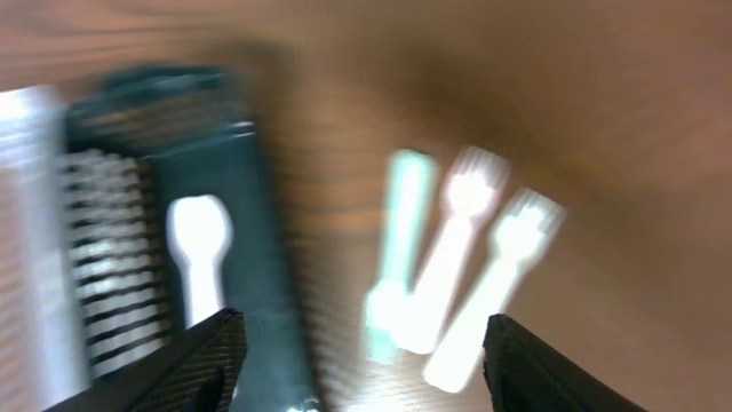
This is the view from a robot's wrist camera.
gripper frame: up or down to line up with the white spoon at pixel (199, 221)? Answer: down
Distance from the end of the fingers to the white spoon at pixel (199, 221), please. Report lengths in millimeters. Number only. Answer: 239
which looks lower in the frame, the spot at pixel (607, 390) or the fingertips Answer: the spot at pixel (607, 390)
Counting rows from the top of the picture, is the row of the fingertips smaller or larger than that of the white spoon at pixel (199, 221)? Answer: larger
